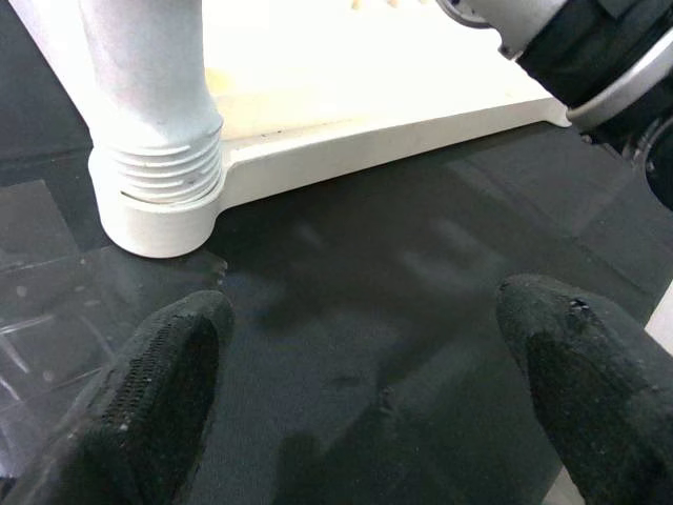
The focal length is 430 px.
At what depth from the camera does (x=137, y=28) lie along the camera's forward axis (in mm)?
121

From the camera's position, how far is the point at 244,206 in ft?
0.733

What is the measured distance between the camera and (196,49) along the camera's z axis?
138 mm

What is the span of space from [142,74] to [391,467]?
171 millimetres

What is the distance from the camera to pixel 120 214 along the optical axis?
0.167 metres

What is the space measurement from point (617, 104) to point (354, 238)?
0.138m

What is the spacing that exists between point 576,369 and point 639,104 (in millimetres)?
150

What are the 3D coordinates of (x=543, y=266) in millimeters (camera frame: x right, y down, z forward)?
(146, 6, 297)

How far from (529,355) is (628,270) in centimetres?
32.0

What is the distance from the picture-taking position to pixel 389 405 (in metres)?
0.188

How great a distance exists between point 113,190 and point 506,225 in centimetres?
26.0

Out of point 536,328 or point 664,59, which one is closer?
point 536,328

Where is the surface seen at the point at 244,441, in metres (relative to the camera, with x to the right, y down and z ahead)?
(-0.035, 0.068, 0.157)

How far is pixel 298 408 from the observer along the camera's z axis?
17.2cm

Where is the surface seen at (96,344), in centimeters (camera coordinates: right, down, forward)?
(-9.1, 3.3, 15.8)

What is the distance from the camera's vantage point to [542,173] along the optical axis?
0.386 metres

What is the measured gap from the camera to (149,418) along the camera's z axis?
0.063m

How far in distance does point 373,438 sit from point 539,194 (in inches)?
10.87

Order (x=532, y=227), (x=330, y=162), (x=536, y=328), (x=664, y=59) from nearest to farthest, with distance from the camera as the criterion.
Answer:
(x=536, y=328) → (x=664, y=59) → (x=330, y=162) → (x=532, y=227)

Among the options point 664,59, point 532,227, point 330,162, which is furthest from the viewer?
point 532,227

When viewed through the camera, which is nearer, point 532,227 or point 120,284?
point 120,284

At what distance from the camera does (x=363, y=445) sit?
0.567 ft

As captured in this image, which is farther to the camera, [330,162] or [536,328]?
[330,162]
